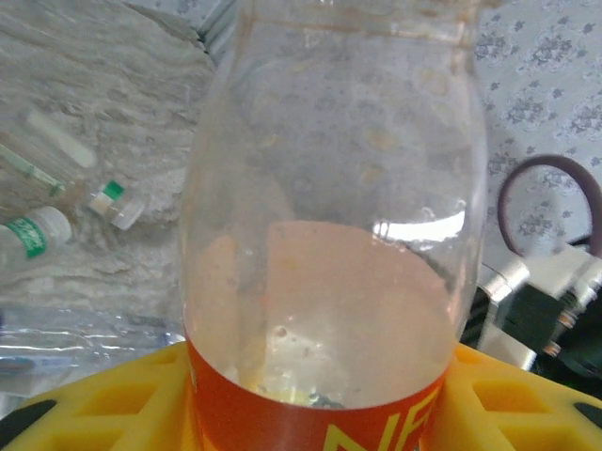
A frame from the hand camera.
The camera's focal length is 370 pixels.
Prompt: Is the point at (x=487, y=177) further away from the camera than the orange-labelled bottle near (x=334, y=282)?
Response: yes

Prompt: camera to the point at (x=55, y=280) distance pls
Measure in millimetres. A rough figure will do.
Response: 373

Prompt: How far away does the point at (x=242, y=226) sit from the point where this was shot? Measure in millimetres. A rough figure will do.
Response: 69

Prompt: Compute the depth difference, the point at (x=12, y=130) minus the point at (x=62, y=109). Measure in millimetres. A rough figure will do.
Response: -64

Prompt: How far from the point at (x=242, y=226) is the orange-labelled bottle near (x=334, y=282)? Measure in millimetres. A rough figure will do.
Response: 20

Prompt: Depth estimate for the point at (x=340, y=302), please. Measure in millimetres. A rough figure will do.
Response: 62

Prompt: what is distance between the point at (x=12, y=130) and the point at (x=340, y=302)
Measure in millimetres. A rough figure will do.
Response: 476

